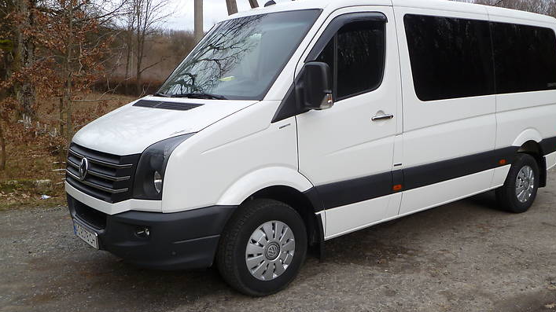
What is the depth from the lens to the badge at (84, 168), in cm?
364.5
